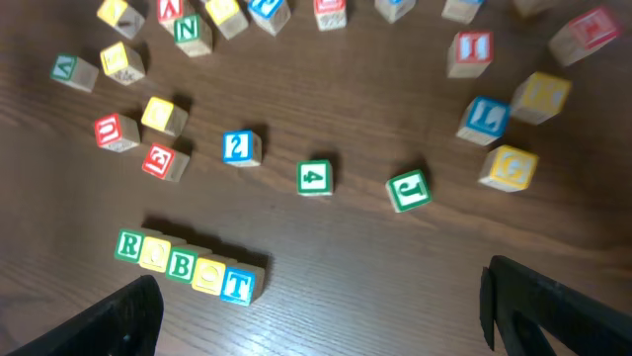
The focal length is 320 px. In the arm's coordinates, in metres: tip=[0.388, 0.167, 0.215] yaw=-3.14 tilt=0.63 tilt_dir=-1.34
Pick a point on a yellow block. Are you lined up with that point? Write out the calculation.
Yellow block: pixel (159, 110)
Going straight down, the gripper lands at: (351, 254)
Offset right in the picture ≈ -0.194 m
Offset up in the picture ≈ 0.143 m
Picture right, in the arm's axes = (cos(yaw), sin(yaw)) = (cos(-3.14), sin(-3.14)) = (-1.000, -0.002)
Picture up, in the arm's axes = (-sin(yaw), cos(yaw)) = (0.002, -1.000)
Move = offset right × picture right + offset up × picture up = -0.194 × (-1.000, -0.002) + 0.143 × (0.002, -1.000) = (0.194, -0.143) m
Target = tip + move = (0.388, 0.167) + (0.194, -0.143) = (0.582, 0.024) m
Length of the move = √(0.194² + (-0.143)²) = 0.241 m
Lined up (within 0.02 m)? 0.241 ≥ 0.02, so no
